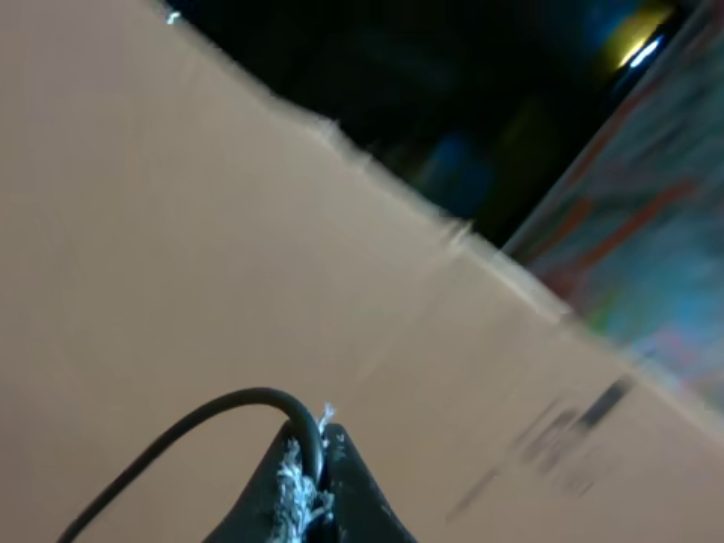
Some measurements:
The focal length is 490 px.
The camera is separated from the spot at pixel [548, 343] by 511 mm.
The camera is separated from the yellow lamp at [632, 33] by 2129 mm.
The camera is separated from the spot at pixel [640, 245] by 1588 mm.
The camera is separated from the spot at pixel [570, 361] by 520 mm.
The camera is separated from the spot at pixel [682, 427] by 555 mm.
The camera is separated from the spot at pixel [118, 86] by 411 mm.
